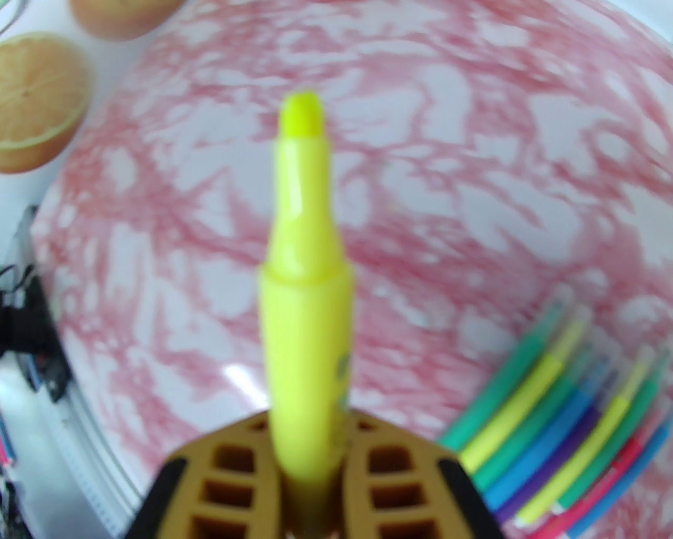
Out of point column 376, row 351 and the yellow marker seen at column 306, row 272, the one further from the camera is point column 376, row 351.
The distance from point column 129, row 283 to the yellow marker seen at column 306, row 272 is 30.8 cm.
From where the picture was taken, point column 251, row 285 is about 24.7 cm away.
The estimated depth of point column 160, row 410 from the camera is 25.2 cm.
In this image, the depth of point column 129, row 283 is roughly 30.1 cm.
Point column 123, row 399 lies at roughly 27.2 cm from the camera.
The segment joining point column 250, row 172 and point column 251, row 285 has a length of 9.2 cm.
